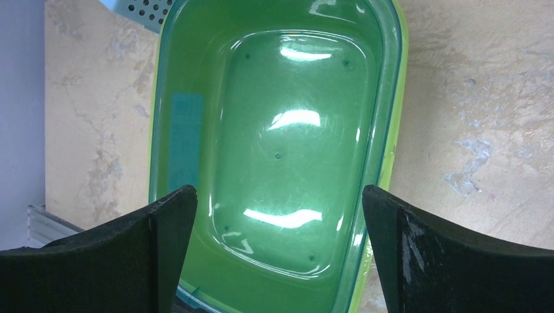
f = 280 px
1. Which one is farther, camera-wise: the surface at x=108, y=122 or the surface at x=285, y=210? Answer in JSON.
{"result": "surface at x=108, y=122"}
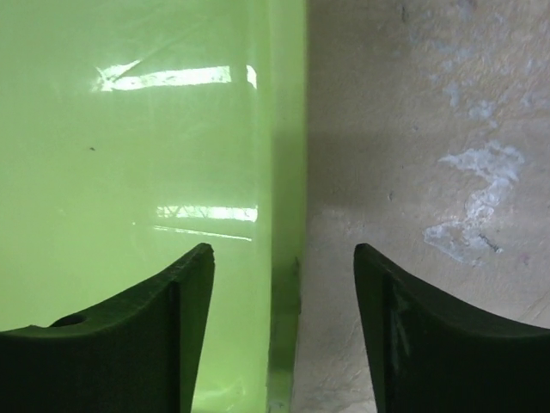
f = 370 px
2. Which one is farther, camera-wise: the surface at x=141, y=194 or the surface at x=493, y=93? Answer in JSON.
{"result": "surface at x=141, y=194"}
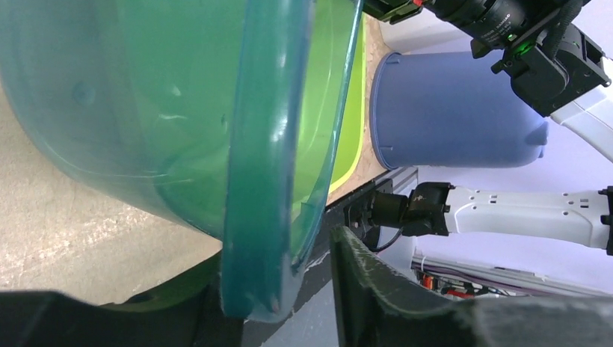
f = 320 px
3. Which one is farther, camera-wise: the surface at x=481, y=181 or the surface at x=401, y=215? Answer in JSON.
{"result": "surface at x=481, y=181"}
